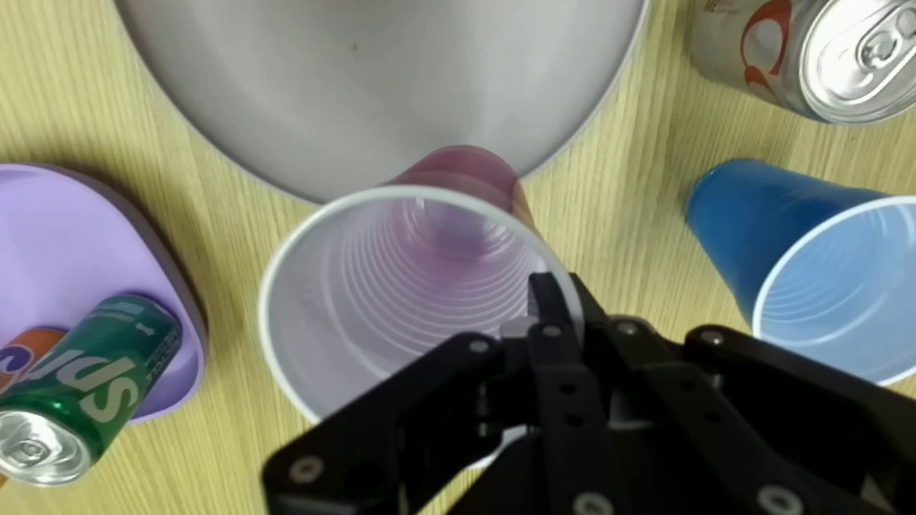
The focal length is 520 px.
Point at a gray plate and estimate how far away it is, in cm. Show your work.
Location: (373, 78)
Edge pixels: (172, 101), (600, 101)
Size in the image = 600 - 172 = 428 px
Physical size ≈ 23.2 cm
Depth = focal length × physical size / size in the image = 520 × 23.2 / 428 = 28.2 cm
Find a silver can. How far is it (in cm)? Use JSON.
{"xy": [801, 57], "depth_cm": 19.0}
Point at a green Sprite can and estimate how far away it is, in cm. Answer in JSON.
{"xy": [99, 373], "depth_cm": 28.4}
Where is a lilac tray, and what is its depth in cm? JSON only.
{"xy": [64, 237], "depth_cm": 33.0}
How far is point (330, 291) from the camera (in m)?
0.183
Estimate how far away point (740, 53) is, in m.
0.233
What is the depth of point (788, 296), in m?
0.285
